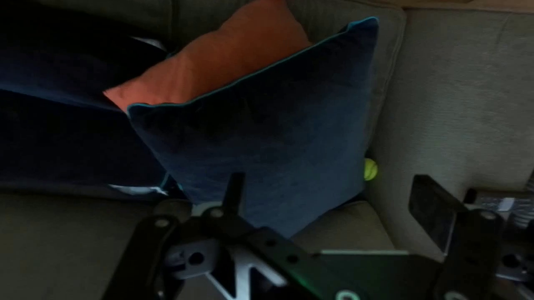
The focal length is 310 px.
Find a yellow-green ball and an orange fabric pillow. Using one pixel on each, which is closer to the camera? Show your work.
Yellow-green ball: at (371, 169), depth ≈ 83.3 cm
Orange fabric pillow: at (233, 50), depth ≈ 57.8 cm
Depths: 57.8 < 83.3
Closer: orange fabric pillow
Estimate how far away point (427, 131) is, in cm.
71.1
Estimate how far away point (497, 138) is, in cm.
64.1
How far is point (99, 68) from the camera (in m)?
0.569
